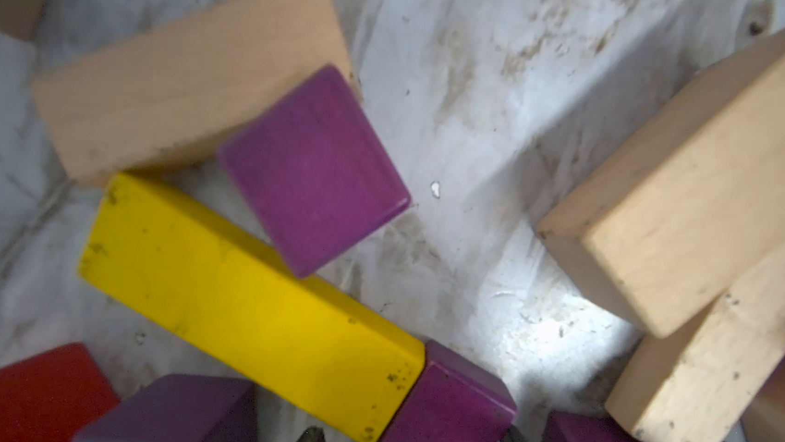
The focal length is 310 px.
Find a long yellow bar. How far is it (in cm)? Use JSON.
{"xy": [171, 259], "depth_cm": 7.4}
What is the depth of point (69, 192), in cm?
8.7
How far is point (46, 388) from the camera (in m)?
0.085
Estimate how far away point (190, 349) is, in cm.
9.5
